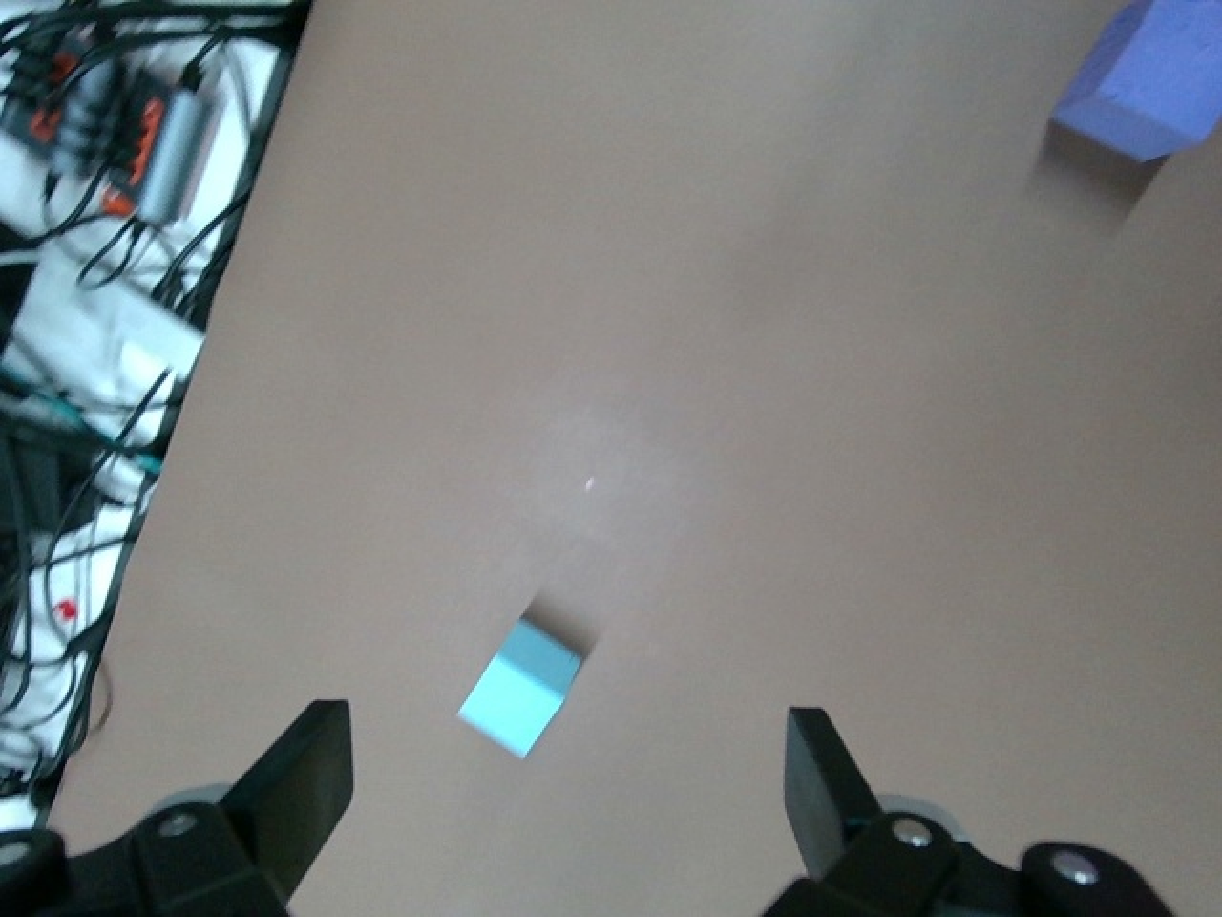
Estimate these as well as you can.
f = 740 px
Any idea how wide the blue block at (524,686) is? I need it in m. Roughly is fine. Probably around 0.06 meters.
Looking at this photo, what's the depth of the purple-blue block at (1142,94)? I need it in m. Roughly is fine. I'd say 0.38 meters.
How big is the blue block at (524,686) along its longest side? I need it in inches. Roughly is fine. Looks like 3 inches.
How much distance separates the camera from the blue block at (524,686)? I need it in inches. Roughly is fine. About 21 inches.
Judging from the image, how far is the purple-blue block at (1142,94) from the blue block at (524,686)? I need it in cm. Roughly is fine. Looks like 51 centimeters.
